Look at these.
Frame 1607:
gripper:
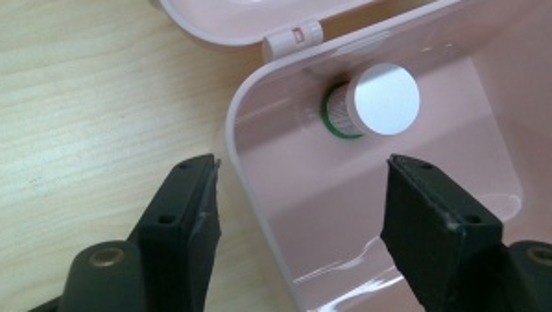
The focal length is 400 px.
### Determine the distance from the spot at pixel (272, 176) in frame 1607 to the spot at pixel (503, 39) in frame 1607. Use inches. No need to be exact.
7

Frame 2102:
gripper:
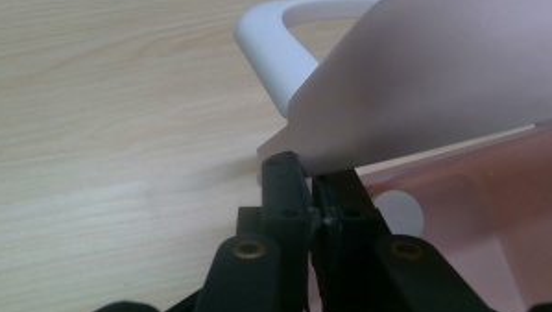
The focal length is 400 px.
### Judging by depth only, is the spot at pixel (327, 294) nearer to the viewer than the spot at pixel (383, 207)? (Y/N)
Y

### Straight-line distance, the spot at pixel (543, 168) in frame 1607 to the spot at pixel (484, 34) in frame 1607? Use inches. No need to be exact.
4

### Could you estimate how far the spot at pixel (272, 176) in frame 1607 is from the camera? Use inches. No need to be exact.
10

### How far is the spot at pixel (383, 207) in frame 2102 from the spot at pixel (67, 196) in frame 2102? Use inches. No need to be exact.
9

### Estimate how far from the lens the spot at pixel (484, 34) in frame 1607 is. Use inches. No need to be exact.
11

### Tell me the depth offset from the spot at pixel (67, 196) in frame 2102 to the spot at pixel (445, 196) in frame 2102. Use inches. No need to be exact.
2

